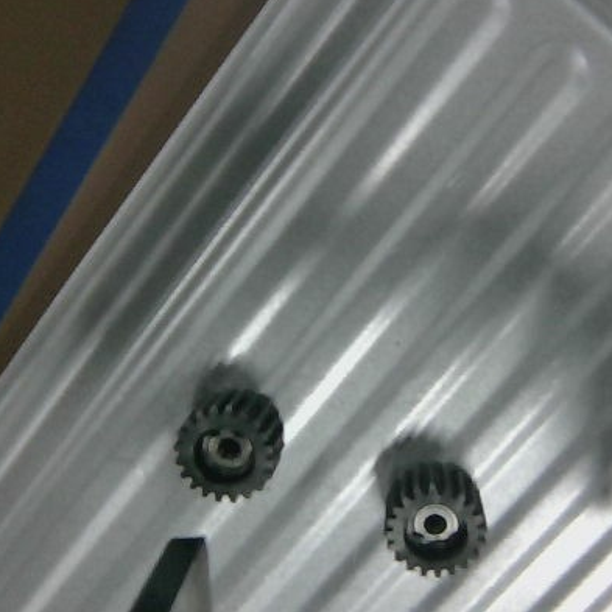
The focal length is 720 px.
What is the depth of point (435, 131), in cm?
14.6
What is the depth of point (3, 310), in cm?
15.9
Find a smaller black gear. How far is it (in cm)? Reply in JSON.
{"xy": [231, 441], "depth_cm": 15.7}
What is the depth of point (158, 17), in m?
0.14
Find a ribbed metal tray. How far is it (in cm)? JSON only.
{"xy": [511, 200], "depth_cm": 14.9}
